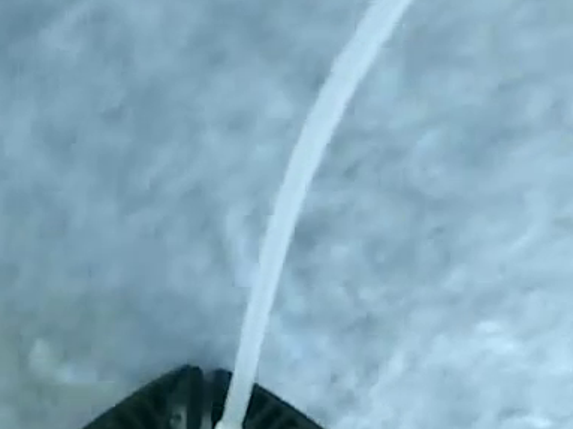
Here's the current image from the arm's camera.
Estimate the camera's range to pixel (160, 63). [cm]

10.4 cm

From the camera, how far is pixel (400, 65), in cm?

10.5 cm

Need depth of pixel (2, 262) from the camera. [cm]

11.2 cm

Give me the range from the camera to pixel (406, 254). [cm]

11.4 cm

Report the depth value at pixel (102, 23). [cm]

10.2 cm

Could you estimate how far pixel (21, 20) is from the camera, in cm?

10.1 cm

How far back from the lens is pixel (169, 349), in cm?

11.8 cm

